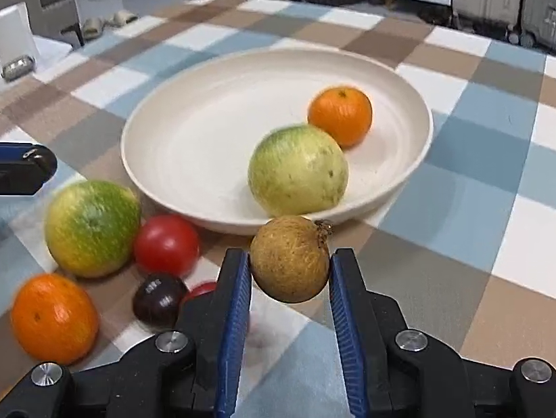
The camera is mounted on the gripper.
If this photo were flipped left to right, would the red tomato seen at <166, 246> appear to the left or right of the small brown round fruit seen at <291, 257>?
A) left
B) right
B
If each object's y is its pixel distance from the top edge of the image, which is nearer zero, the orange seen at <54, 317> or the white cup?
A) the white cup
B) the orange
A
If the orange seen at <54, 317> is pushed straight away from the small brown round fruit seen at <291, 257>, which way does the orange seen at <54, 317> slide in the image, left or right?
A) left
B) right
A
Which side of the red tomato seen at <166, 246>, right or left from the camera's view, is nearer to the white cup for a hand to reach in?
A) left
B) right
A
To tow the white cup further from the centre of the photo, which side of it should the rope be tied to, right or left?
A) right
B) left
B
